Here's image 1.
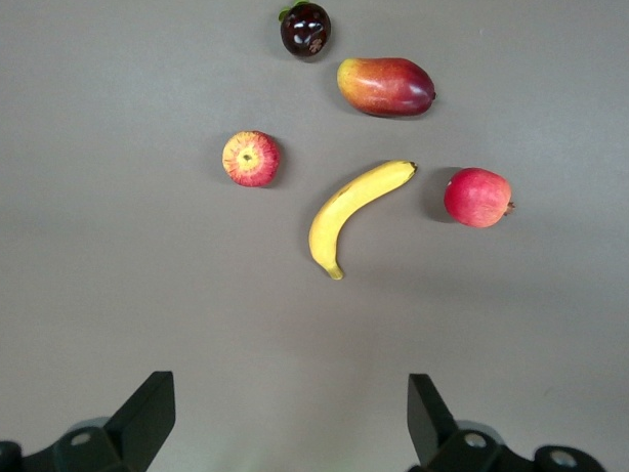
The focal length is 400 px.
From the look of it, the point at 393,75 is 46.9 centimetres from the camera.
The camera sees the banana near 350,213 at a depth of 53.0 centimetres.
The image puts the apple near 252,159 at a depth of 49.2 centimetres.
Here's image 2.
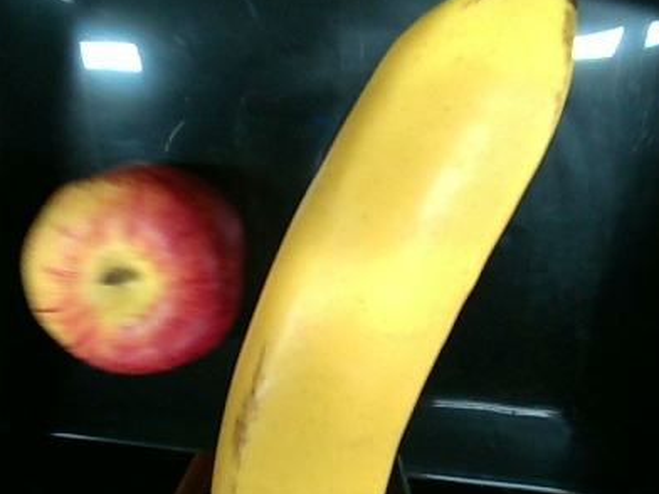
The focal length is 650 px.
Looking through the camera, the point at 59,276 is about 20.4 centimetres away.
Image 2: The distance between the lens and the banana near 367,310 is 12.1 centimetres.
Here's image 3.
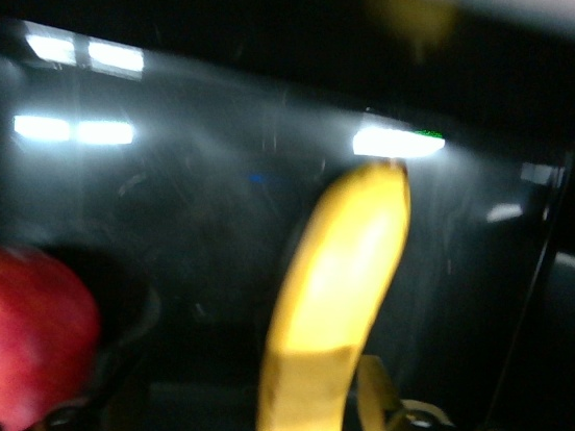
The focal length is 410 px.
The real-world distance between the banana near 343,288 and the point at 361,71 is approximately 8.2 centimetres.
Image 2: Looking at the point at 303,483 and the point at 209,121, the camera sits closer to the point at 303,483.
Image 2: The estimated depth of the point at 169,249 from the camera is 20.2 centimetres.
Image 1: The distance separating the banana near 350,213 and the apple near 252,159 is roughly 14.6 centimetres.
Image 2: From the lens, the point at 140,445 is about 29.1 centimetres away.
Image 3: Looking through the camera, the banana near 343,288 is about 14.9 centimetres away.
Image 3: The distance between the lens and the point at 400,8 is 11.4 centimetres.
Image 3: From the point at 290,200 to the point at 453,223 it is 7.6 centimetres.
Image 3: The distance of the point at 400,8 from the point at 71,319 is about 14.6 centimetres.
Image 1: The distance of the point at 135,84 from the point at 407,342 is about 53.5 centimetres.
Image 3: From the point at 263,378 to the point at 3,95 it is 16.5 centimetres.
